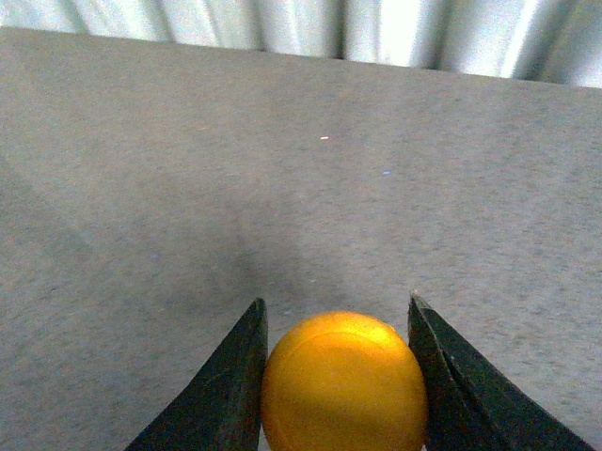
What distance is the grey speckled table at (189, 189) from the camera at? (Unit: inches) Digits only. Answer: 15.6
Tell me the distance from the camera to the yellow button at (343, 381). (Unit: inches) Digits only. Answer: 3.0
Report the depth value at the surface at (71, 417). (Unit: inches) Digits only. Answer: 10.3
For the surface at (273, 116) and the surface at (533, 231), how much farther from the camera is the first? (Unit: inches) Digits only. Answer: 5.4
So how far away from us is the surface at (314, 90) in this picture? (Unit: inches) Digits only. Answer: 19.6
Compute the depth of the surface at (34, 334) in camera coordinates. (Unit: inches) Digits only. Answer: 12.0
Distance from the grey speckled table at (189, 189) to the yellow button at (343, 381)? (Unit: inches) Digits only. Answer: 13.8
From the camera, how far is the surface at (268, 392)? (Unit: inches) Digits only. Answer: 3.1
